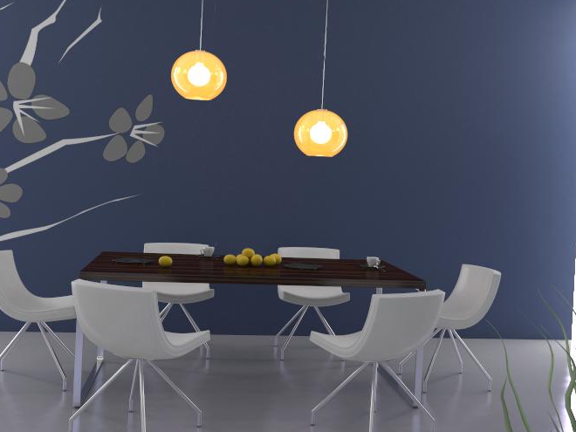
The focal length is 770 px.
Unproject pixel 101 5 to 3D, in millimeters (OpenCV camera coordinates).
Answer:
(-1535, -1737, 6405)

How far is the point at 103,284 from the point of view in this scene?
388 cm

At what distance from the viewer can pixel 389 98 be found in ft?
22.1

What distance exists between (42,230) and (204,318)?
1.52m

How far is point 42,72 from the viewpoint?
6384 mm

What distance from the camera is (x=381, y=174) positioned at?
22.2ft

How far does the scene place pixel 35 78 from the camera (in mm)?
6380

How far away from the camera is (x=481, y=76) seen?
6821 mm

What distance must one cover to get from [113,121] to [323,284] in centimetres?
275

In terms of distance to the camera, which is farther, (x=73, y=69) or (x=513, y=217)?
(x=513, y=217)

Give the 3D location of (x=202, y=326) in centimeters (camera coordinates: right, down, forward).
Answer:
(-73, 94, 666)

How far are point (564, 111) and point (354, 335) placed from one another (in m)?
3.62

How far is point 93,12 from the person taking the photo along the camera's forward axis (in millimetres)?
6403

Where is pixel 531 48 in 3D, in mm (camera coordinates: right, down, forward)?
(2209, -1517, 6862)

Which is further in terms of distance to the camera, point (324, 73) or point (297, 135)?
point (324, 73)

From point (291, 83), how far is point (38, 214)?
2356mm

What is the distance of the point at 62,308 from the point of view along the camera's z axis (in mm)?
4820

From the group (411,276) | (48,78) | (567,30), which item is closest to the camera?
(411,276)

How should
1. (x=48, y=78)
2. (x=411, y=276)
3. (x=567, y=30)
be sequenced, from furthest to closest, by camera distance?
(x=567, y=30) → (x=48, y=78) → (x=411, y=276)

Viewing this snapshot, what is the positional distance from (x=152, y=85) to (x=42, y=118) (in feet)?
3.03

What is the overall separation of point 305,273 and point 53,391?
1.69 meters

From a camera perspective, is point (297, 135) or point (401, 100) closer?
point (297, 135)

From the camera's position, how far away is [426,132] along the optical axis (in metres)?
6.79
